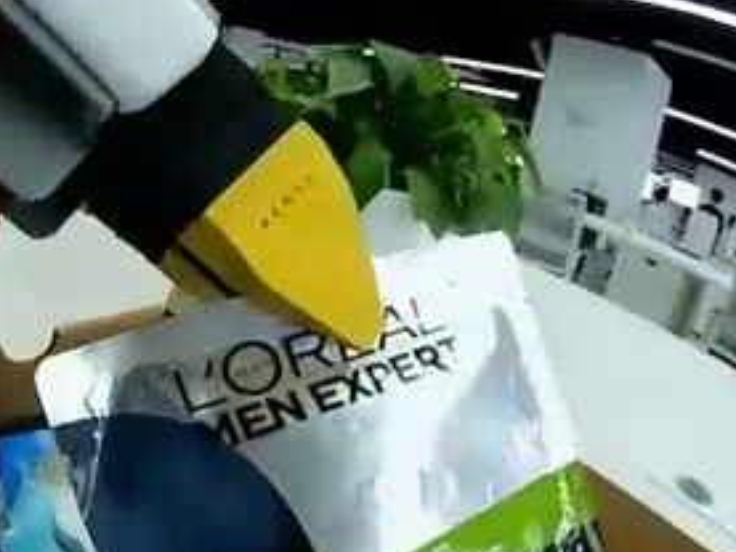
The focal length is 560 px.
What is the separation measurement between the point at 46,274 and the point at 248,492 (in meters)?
0.562

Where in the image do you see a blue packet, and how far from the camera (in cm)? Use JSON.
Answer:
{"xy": [38, 518], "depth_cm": 18.8}

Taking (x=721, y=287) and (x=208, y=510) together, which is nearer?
(x=208, y=510)

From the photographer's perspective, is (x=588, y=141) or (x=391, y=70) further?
(x=588, y=141)

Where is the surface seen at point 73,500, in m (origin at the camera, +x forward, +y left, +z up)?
(0.200, 0.126, -0.089)

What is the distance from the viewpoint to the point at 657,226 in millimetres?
4975

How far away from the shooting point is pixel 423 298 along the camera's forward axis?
0.127 meters

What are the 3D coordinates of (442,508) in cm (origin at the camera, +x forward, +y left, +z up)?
(11.1, -1.7, -4.8)

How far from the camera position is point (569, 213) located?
311.9cm

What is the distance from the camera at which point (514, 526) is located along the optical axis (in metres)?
0.116

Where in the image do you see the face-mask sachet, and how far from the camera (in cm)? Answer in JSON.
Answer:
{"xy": [357, 532], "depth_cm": 10.2}

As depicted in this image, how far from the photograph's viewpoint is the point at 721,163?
5.438 m

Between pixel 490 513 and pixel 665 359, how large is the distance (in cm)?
76.4

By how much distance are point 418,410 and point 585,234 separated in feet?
11.050

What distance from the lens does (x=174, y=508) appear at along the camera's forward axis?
0.304 ft

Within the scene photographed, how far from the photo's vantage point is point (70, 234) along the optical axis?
717mm

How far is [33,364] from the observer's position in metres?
0.226

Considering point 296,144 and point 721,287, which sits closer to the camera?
point 296,144
